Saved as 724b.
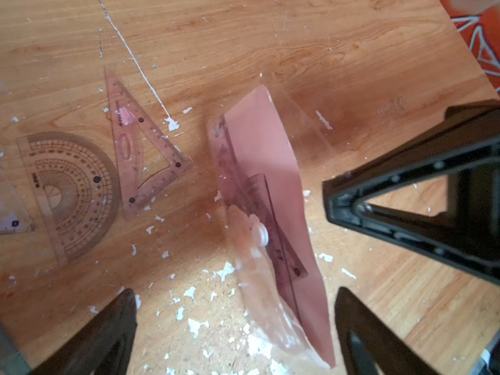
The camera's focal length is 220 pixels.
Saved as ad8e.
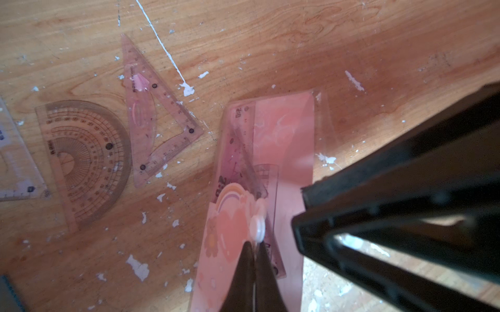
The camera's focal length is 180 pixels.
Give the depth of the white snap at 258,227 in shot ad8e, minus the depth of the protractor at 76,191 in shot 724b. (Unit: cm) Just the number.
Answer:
-7.5
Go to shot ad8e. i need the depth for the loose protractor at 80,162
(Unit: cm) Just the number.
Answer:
13.8
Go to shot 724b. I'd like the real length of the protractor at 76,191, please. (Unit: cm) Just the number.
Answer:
9.1
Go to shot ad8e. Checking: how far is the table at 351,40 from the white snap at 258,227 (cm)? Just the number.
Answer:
22.0
